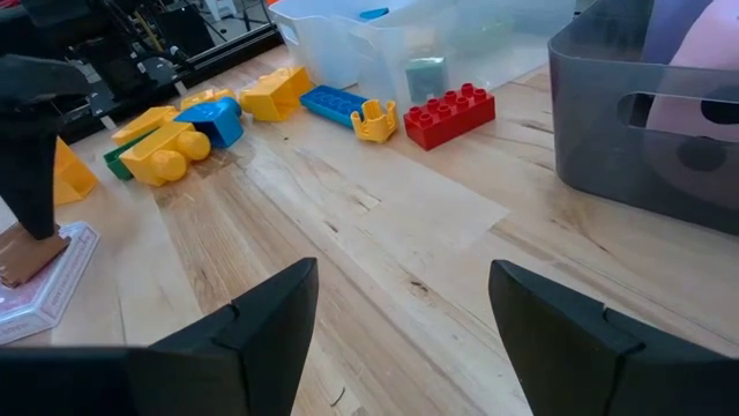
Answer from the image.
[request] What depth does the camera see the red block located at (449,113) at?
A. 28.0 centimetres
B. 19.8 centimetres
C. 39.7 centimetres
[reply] A.
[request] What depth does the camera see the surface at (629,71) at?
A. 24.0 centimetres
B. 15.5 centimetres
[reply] B.
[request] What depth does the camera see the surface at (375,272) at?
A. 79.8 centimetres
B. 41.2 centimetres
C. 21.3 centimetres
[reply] C.
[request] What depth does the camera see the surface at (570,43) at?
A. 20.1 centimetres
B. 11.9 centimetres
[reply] A.
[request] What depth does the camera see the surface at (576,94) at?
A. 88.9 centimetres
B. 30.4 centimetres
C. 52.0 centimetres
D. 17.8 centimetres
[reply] D.
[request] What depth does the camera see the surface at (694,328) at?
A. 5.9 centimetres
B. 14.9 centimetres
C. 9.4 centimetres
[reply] B.
